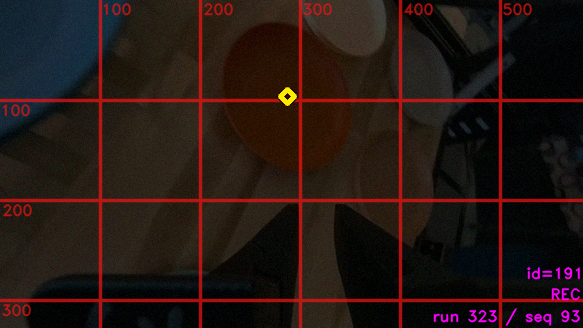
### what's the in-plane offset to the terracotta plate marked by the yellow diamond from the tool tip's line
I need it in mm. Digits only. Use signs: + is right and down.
-20, -8

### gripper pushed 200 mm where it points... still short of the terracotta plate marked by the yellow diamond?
yes

